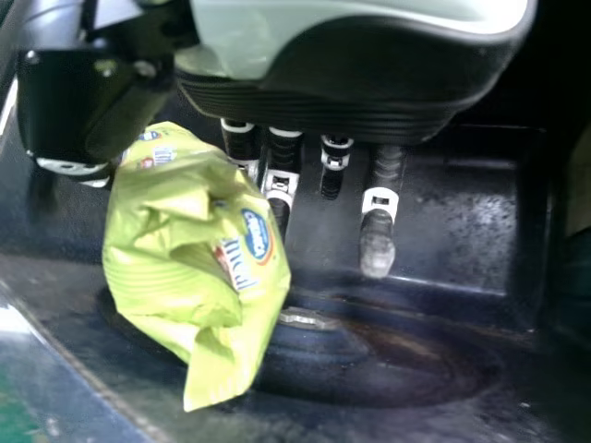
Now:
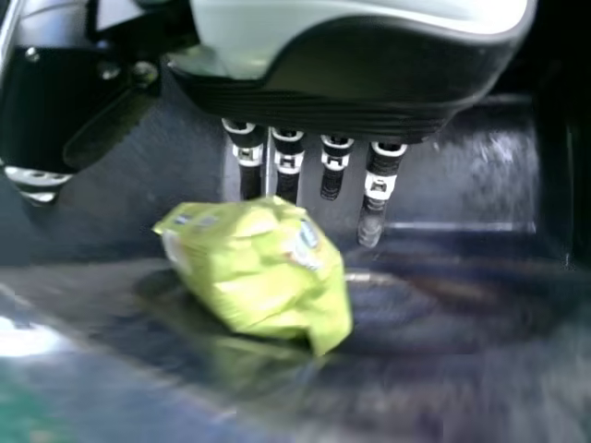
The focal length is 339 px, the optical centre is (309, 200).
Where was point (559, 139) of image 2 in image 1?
[538, 209]
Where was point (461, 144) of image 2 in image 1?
[443, 203]
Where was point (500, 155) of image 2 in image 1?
[479, 218]
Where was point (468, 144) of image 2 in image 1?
[450, 204]
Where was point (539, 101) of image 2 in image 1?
[525, 169]
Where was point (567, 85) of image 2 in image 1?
[552, 156]
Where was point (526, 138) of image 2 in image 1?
[507, 206]
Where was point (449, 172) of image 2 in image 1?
[428, 229]
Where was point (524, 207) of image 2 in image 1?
[497, 274]
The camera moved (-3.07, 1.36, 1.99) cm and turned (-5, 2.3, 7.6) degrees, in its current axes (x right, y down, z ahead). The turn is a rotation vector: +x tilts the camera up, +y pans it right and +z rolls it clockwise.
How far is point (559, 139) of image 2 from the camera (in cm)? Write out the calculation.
Match in image 1: (538, 209)
Lens distortion: too large to triangulate
Depth ≈ 25.2 cm
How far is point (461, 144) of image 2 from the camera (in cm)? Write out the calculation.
Match in image 1: (443, 203)
Lens distortion: too large to triangulate
Depth ≈ 31.7 cm
